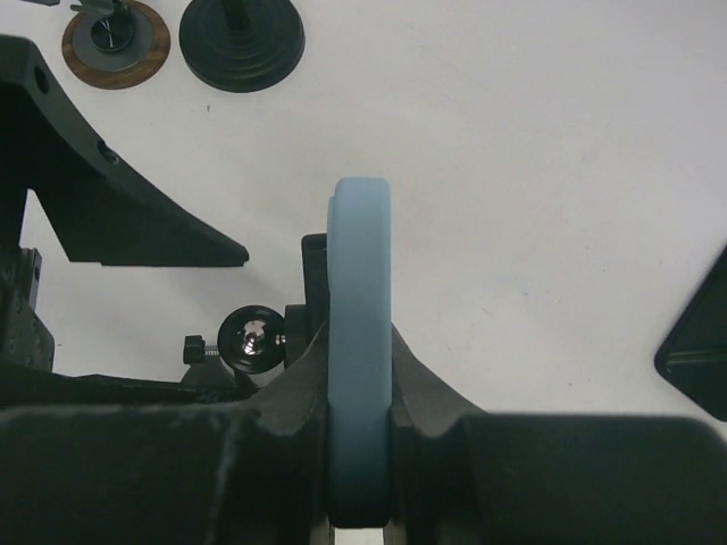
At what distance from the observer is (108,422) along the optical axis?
3.5cm

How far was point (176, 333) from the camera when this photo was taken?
1.124 feet

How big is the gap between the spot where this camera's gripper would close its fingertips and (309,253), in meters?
0.05

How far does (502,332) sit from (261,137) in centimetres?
26.3

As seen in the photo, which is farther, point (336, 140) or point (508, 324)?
point (336, 140)

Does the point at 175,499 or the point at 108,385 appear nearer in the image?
the point at 175,499

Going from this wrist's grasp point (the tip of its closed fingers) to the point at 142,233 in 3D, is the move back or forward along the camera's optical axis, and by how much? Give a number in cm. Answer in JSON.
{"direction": "forward", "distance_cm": 3.9}

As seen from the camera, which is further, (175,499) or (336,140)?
(336,140)

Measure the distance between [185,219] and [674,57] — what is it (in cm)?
48.8

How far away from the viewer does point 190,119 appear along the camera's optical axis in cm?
38.8

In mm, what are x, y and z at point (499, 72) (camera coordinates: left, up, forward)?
(-127, 195, 416)

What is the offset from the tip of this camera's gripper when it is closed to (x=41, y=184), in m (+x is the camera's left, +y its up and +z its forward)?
(0.113, 0.051, 0.006)

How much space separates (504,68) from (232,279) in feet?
1.04

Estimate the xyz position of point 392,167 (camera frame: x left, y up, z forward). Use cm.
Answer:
(-2.4, 9.7, 38.7)

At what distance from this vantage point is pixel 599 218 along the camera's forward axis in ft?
1.26

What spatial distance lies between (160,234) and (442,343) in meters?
0.23

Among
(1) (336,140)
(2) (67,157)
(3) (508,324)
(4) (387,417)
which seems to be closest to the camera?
(4) (387,417)

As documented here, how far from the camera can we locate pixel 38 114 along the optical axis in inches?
5.17

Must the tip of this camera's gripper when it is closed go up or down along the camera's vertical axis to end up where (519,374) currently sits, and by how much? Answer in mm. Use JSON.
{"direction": "down", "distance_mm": 58}

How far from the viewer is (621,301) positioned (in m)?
0.37

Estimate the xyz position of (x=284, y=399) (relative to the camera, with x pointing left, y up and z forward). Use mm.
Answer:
(15, -23, 84)

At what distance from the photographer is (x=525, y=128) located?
1.320 feet

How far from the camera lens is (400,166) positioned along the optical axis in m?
0.39

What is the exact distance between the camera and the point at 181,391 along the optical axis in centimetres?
14.7

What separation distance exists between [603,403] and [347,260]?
1.093ft

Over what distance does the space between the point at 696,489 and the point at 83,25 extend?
1.686 ft

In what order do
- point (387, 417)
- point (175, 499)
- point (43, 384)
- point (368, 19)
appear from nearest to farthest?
point (175, 499) → point (387, 417) → point (43, 384) → point (368, 19)
